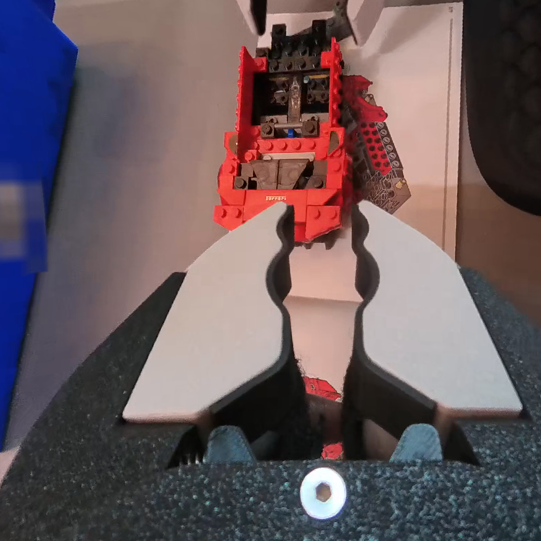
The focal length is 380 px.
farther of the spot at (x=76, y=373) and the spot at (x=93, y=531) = spot at (x=76, y=373)
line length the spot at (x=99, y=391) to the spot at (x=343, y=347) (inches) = 5.5
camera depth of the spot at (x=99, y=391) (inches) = 3.0
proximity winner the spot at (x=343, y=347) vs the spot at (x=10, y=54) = spot at (x=343, y=347)
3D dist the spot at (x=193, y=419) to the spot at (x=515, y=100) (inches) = 7.8
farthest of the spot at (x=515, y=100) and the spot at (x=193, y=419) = spot at (x=515, y=100)
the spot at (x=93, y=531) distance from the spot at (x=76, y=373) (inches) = 1.3
